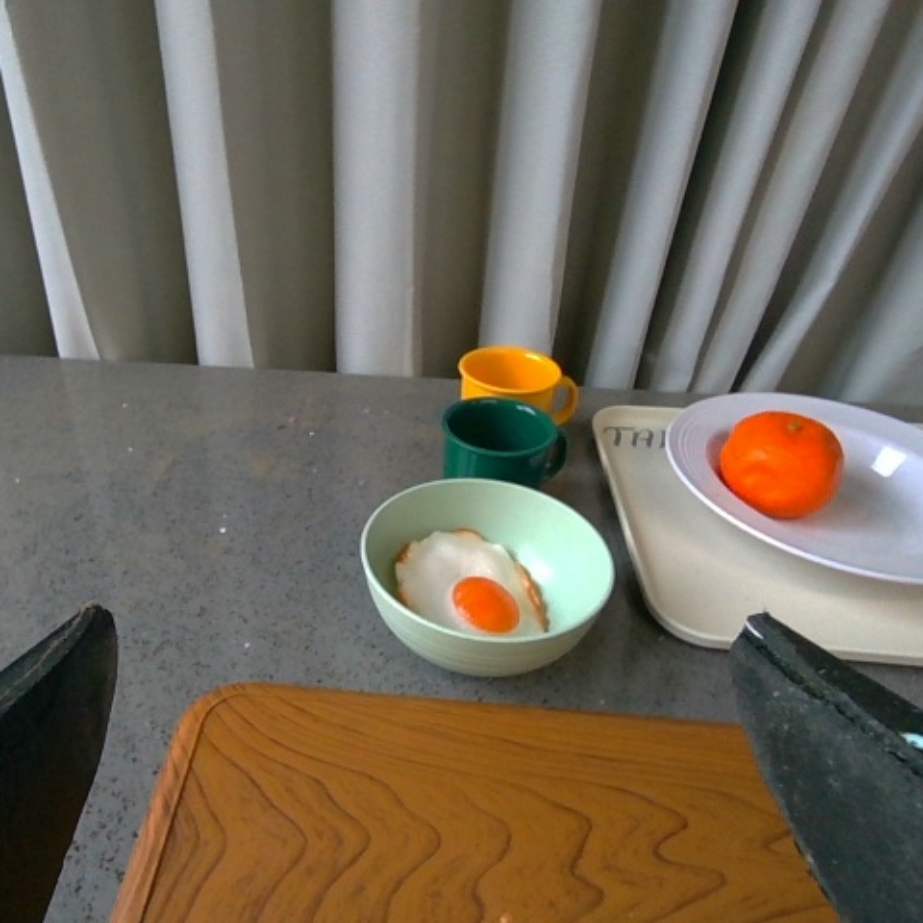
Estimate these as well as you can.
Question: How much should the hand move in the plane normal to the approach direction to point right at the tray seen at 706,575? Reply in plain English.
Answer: Move 21.2 centimeters to the right and 22.1 centimeters down.

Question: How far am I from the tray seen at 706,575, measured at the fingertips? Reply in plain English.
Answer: 42.7 centimeters from the fingertips.

